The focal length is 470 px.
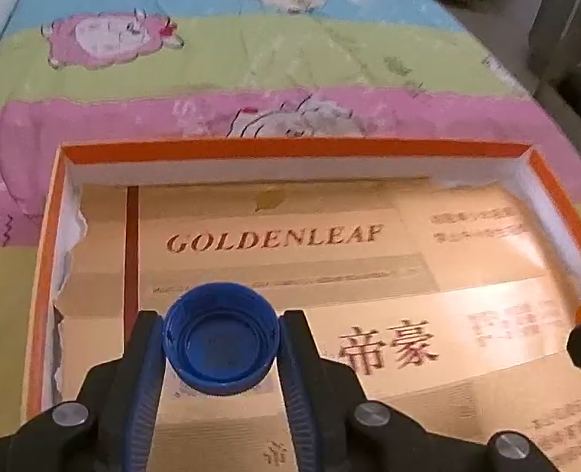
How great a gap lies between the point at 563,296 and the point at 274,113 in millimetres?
221

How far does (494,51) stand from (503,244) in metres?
1.777

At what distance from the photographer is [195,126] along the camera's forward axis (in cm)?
29.0

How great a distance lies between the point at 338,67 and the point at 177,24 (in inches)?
5.79

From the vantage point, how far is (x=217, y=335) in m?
0.120

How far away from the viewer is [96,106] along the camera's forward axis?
289mm

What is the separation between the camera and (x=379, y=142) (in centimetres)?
26.4

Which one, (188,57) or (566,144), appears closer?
(188,57)

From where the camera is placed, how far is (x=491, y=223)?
0.909ft

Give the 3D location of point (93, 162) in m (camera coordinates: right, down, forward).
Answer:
(-0.102, -0.037, 0.227)

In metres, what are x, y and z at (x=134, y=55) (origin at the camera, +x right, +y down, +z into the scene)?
(-0.120, -0.142, 0.336)

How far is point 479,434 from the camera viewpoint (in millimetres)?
192

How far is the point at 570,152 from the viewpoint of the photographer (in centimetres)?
36.2

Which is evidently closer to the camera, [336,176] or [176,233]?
[176,233]

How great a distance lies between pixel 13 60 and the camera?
1.032 feet

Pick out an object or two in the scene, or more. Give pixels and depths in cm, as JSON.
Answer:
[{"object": "shallow orange-rimmed box", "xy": [298, 151], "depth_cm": 25.4}, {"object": "striped cartoon cloth", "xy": [229, 36], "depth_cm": 37.4}, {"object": "blue bottle cap", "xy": [221, 346], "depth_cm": 12.0}]

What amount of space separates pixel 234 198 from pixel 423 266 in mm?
108

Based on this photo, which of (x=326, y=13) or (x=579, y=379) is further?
(x=326, y=13)
